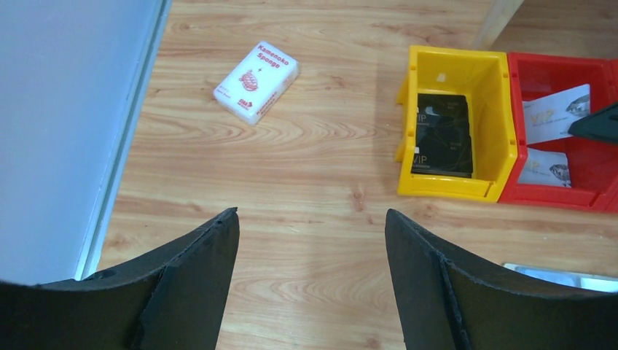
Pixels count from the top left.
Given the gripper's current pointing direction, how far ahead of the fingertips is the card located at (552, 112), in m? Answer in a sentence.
The forward offset of the card located at (552, 112) from the gripper's fingertips along the tool axis is 0.204 m.

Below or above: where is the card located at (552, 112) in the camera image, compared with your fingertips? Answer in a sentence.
The card located at (552, 112) appears above the fingertips in the camera image.

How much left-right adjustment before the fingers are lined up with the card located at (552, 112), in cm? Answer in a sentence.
Centering the tool tip on the card located at (552, 112) calls for a sideways translation of 27.4 cm to the right.

